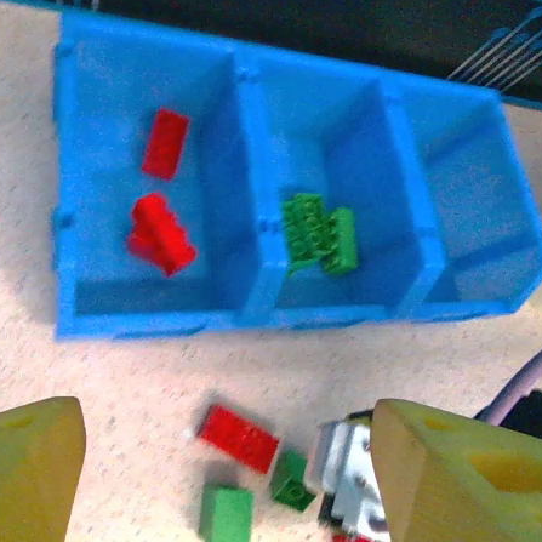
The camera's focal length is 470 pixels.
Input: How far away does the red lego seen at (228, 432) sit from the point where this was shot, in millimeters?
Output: 389
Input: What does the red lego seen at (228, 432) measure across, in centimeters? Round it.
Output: 3
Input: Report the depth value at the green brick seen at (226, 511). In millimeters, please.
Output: 357
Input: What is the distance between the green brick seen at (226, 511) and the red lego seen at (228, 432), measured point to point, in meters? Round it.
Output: 0.06
